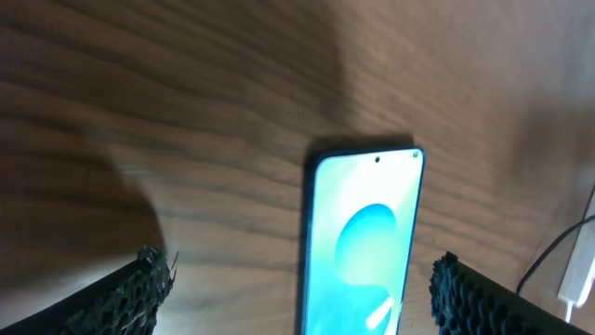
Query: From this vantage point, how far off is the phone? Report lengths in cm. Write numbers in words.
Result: fourteen centimetres
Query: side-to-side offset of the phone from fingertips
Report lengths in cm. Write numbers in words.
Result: right by three centimetres
